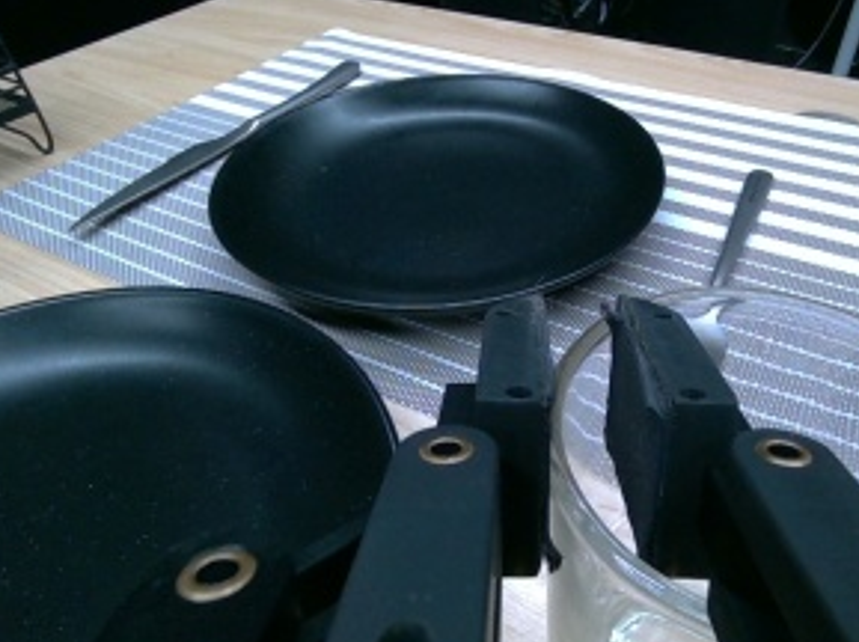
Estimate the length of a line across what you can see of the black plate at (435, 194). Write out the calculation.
Physical size ≈ 20.2 cm
Edges: (212, 208), (660, 183)
Size in the image = √((660 − 212)² + (208 − 183)²) = 449 px
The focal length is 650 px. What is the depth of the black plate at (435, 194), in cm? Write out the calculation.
Depth = focal length × physical size ÷ size in the image = 650 × 20.2 ÷ 449 = 29.2 cm
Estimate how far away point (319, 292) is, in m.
0.244
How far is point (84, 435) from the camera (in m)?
0.209
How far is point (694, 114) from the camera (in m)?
0.401
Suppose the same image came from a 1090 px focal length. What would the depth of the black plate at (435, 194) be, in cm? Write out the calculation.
Depth = focal length × physical size ÷ size in the image = 1090 × 20.2 ÷ 449 = 49.0 cm
